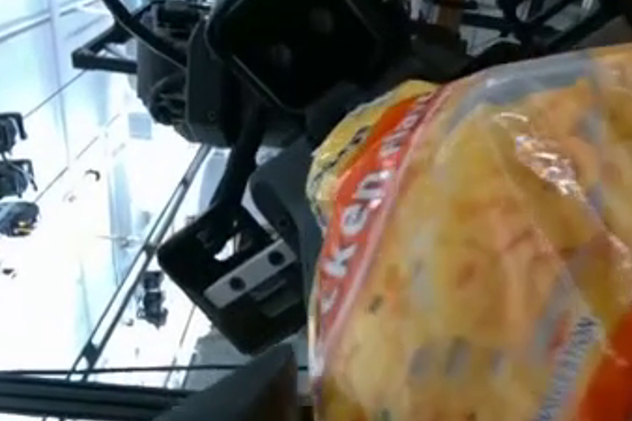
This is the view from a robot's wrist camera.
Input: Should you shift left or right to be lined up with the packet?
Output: Right.
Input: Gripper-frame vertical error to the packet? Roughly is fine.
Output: 4 cm up.
